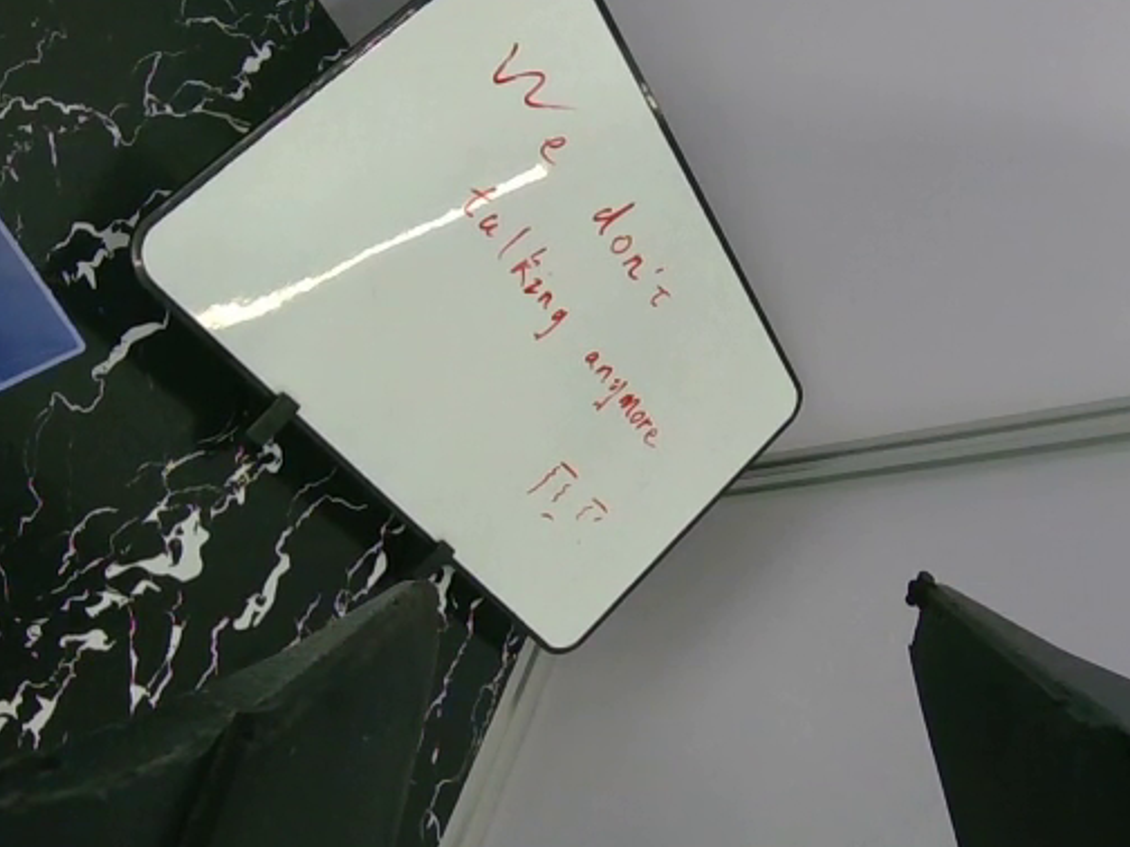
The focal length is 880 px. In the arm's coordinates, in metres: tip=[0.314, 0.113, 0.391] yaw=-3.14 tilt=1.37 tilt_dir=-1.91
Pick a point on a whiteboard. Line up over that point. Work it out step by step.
Whiteboard: pixel (467, 254)
Spot straight below the gripper: left of the picture
Error right in the picture ≈ 0.202 m
Error up in the picture ≈ 0.262 m
Picture right, in the arm's axes = (cos(yaw), sin(yaw)) = (cos(-3.14), sin(-3.14)) = (-1.000, -0.002)
Picture up, in the arm's axes = (-sin(yaw), cos(yaw)) = (0.002, -1.000)
Move = error right × picture right + error up × picture up = 0.202 × (-1.000, -0.002) + 0.262 × (0.002, -1.000) = (-0.201, -0.262) m
Target = tip + move = (0.314, 0.113) + (-0.201, -0.262) = (0.113, -0.149) m
Length of the move = √((-0.201)² + (-0.262)²) = 0.330 m
Lined up before the move (within 0.02 m)? 0.330 ≥ 0.02, so no
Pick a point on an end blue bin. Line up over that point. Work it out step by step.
End blue bin: pixel (12, 332)
Spot straight below the gripper: left of the picture
Error right in the picture ≈ 0.014 m
Error up in the picture ≈ 0.149 m
Picture right, in the arm's axes = (cos(yaw), sin(yaw)) = (cos(-3.14), sin(-3.14)) = (-1.000, -0.002)
Picture up, in the arm's axes = (-sin(yaw), cos(yaw)) = (0.002, -1.000)
Move = error right × picture right + error up × picture up = 0.014 × (-1.000, -0.002) + 0.149 × (0.002, -1.000) = (-0.014, -0.149) m
Target = tip + move = (0.314, 0.113) + (-0.014, -0.149) = (0.300, -0.036) m
Length of the move = √((-0.014)² + (-0.149)²) = 0.150 m
Lined up before the move (within 0.02 m)? 0.150 ≥ 0.02, so no
